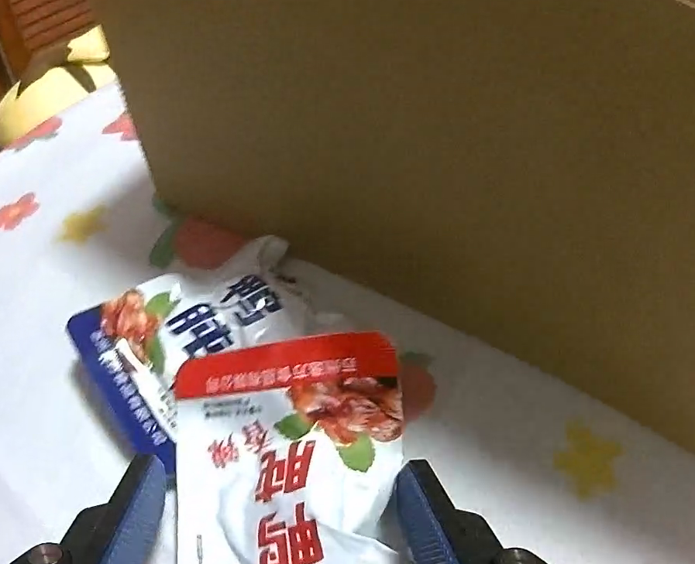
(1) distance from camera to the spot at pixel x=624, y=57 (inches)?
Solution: 2.9 inches
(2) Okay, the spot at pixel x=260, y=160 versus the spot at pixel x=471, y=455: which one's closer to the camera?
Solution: the spot at pixel x=471, y=455
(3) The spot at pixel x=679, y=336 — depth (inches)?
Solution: 4.2 inches
